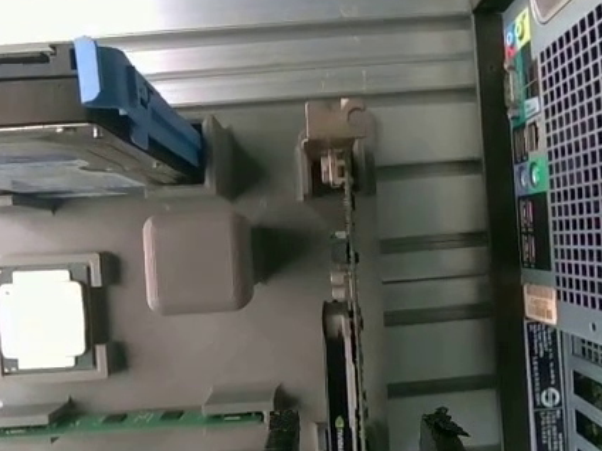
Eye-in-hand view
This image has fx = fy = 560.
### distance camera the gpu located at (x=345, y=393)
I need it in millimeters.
Around 221 mm.

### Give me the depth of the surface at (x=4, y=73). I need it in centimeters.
Maybe 15.4 cm.

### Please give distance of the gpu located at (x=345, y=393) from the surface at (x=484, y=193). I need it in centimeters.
Close to 13.2 cm.

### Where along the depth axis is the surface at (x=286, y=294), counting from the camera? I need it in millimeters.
Roughly 300 mm.

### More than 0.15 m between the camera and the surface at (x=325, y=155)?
yep

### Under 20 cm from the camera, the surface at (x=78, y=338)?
nope

